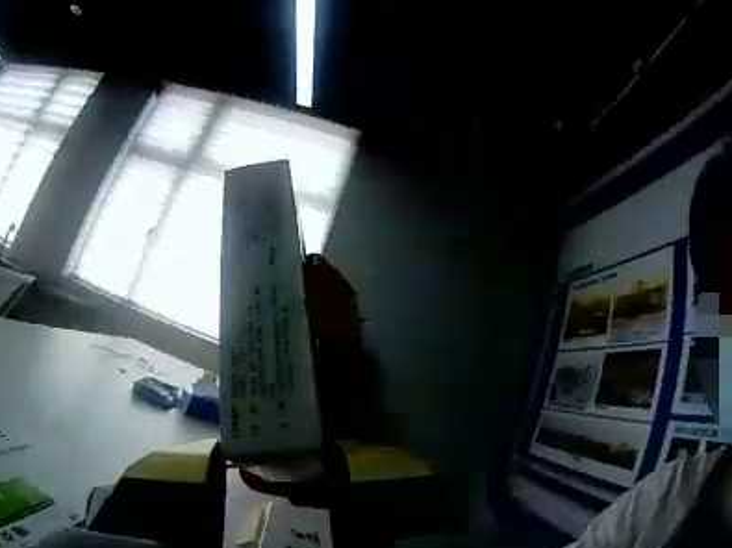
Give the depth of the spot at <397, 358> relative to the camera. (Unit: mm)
around 2499 millimeters

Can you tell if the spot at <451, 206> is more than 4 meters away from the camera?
no

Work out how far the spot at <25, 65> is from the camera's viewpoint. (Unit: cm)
around 266.3 centimeters

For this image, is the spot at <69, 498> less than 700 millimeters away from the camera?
yes

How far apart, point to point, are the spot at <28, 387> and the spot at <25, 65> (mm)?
around 4542 millimeters

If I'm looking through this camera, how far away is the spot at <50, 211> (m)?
around 2.371 meters

